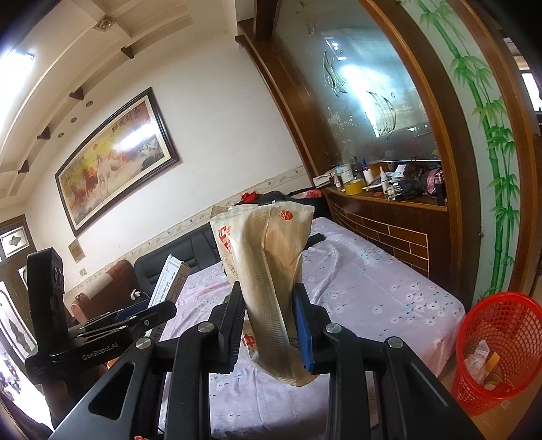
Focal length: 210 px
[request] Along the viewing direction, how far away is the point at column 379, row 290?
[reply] From the viewpoint of this photo, the point at column 379, row 290 is 42.8cm away.
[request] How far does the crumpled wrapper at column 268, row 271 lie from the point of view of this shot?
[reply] Measured from the camera, the crumpled wrapper at column 268, row 271 is 11.4cm away.
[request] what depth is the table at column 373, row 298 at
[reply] The table at column 373, row 298 appears at a camera distance of 41.8cm.
